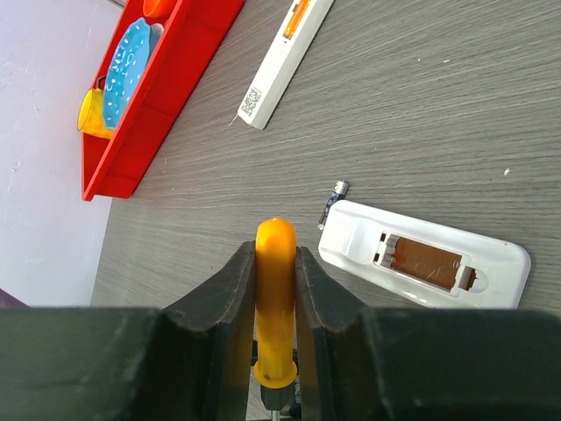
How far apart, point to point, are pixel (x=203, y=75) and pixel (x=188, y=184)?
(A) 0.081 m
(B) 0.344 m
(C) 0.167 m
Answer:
C
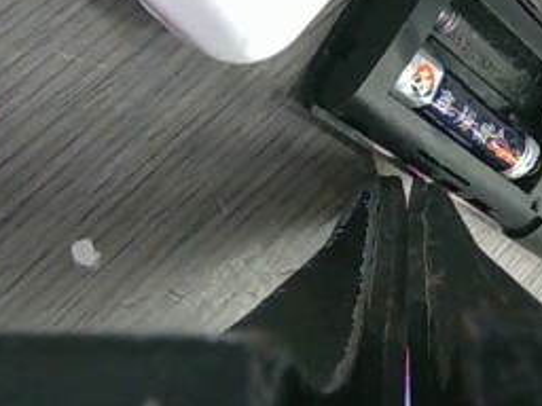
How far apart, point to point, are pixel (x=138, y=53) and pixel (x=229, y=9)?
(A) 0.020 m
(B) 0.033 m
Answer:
A
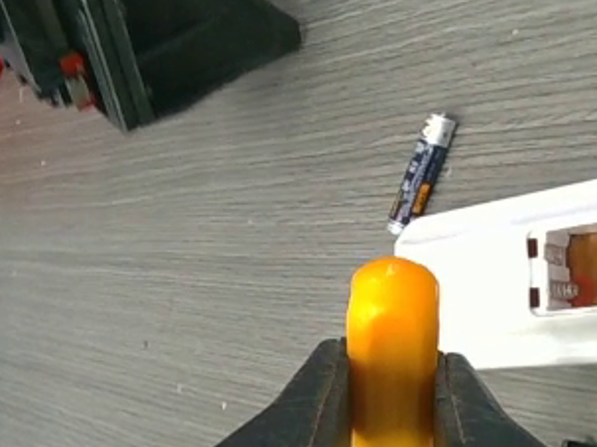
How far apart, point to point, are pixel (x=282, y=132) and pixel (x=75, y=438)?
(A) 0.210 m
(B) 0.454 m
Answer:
A
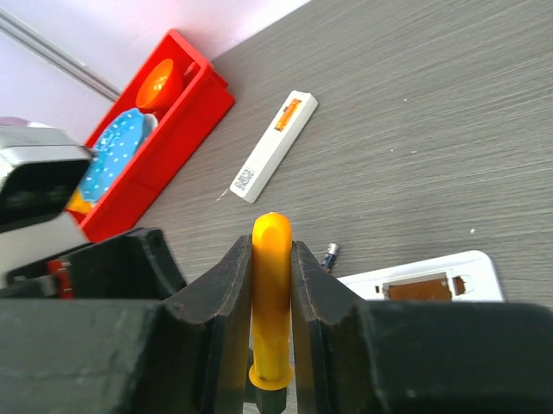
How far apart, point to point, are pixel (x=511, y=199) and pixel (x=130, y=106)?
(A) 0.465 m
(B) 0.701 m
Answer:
B
